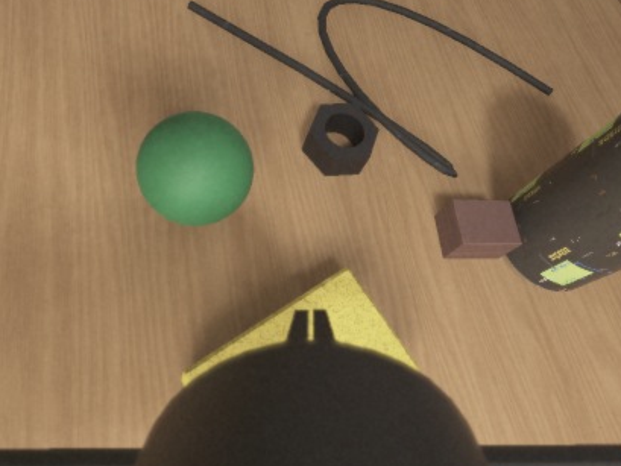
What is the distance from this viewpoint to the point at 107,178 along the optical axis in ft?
0.849

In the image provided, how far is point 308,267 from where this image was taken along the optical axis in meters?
0.266

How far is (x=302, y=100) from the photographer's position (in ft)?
1.014

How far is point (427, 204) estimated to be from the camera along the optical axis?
0.985 feet

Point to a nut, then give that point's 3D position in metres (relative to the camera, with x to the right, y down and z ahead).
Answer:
(345,126), at (0.022, -0.066, 0.298)

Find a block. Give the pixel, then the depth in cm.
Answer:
(477, 228), 27.2 cm

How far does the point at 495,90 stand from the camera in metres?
0.355

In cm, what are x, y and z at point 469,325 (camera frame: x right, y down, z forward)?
(8.9, 5.1, 27.5)

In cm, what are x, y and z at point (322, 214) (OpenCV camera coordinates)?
(0.7, -1.1, 28.0)

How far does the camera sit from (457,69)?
0.354 meters

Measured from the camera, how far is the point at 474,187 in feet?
1.030

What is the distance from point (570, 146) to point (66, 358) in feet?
1.129

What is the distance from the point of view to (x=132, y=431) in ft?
0.715

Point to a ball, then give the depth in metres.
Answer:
(195, 169), 0.214 metres
